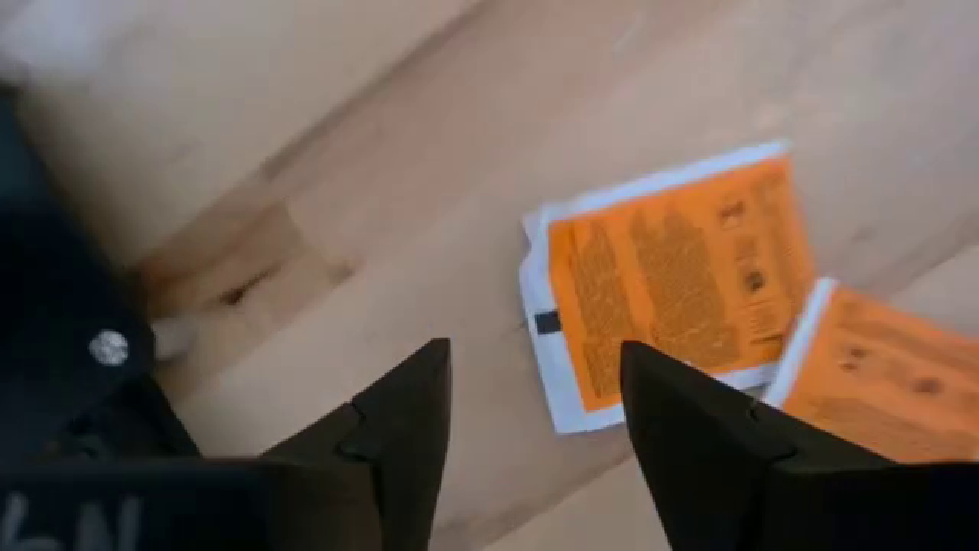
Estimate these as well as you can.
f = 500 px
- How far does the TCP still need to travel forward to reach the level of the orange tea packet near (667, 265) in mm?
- ~39 mm
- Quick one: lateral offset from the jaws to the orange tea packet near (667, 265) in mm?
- right 40 mm
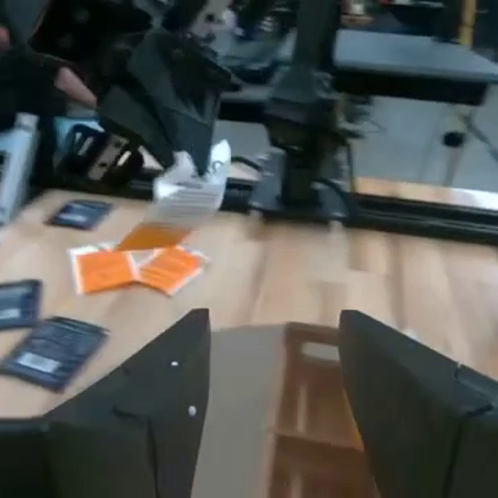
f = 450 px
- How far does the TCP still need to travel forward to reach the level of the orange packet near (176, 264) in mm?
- ~370 mm
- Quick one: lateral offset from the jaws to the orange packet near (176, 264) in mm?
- left 80 mm
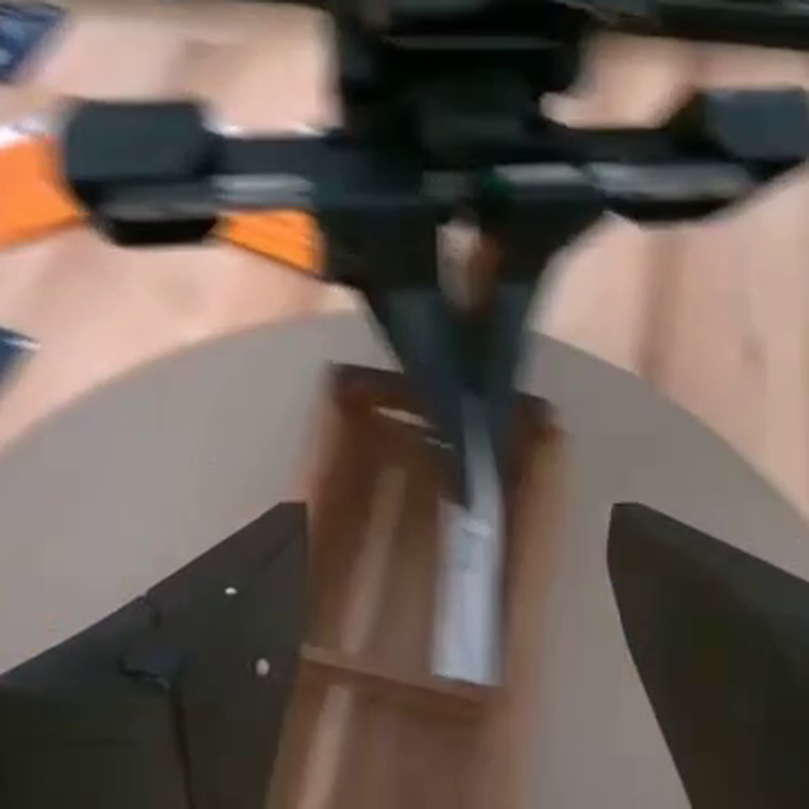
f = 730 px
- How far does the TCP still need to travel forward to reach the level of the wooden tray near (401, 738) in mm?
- ~78 mm
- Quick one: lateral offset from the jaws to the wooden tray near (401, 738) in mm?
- left 10 mm
